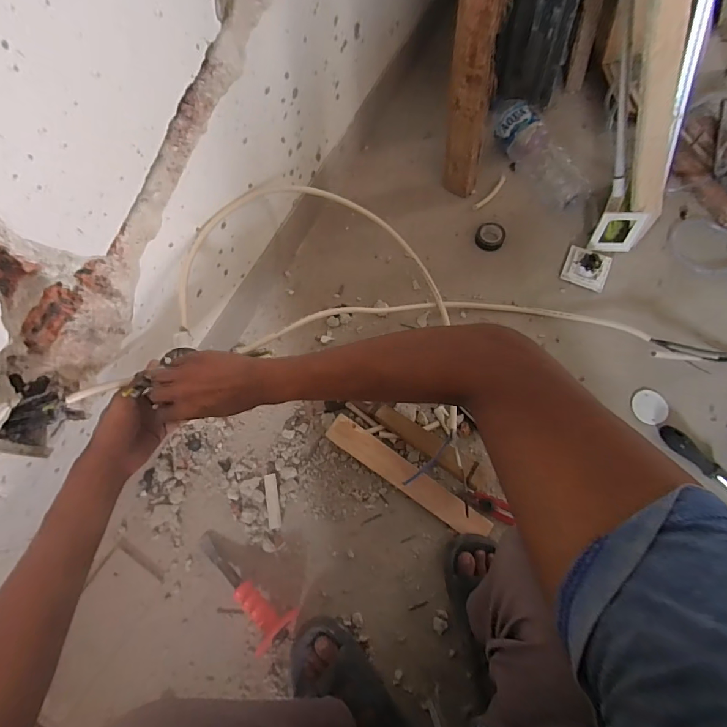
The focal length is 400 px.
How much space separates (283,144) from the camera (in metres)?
0.650

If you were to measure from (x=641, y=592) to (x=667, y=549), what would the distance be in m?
0.024

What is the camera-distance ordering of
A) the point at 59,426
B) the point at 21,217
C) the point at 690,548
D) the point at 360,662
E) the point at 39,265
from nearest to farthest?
the point at 690,548 < the point at 21,217 < the point at 39,265 < the point at 59,426 < the point at 360,662

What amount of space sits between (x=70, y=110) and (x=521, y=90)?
91.6 cm

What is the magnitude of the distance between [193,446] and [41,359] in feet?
0.967

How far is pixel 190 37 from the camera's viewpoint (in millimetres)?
422

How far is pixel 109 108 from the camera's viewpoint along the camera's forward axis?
1.239 feet

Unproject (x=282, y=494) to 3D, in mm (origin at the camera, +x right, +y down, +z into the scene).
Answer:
(-138, 222, 678)

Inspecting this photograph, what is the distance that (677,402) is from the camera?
0.701 meters

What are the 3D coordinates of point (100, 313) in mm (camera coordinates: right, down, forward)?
(-336, -64, 510)

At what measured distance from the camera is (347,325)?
784 millimetres

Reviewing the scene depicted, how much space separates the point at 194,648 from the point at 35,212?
0.627 m

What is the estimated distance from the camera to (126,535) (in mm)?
674

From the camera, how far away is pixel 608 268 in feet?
2.535

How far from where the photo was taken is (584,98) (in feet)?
2.962

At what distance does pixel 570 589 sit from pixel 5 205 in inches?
19.31

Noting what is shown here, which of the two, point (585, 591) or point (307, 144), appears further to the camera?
point (307, 144)

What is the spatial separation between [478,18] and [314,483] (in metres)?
0.772

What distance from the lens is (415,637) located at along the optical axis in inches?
24.10

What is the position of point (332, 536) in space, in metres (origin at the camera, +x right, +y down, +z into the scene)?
(-0.051, 0.285, 0.655)

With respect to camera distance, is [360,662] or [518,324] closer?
[360,662]

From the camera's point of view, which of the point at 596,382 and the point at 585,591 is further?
the point at 596,382

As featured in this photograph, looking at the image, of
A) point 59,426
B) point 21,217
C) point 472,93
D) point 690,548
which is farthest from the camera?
point 472,93
